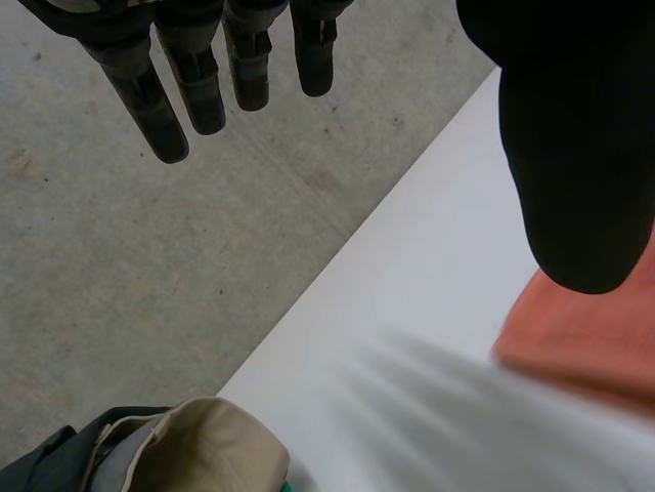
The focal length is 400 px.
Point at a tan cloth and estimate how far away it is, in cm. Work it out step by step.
Location: (206, 446)
Opposite edges: (118, 444), (280, 444)
Apparent size = 280 - 118 = 162 px
Physical size: about 10.0 cm
Distance from the camera = focal length * physical size / apparent size = 400 * 10.0 / 162 = 24.7 cm
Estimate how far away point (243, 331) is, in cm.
62.8
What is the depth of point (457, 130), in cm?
67.0
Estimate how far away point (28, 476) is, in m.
0.252
